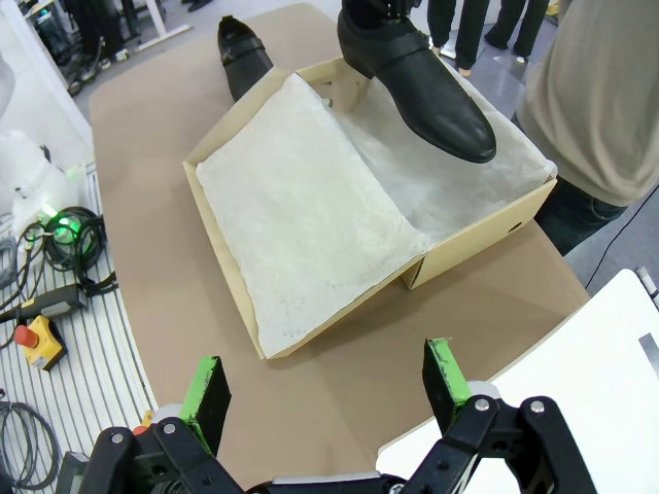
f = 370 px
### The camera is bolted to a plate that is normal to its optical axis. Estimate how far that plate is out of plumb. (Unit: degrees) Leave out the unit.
63

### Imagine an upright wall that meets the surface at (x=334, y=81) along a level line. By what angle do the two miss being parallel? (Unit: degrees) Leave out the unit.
5

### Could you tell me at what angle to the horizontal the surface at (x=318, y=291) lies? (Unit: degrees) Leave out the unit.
35

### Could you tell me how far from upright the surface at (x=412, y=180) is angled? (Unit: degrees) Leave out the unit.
90

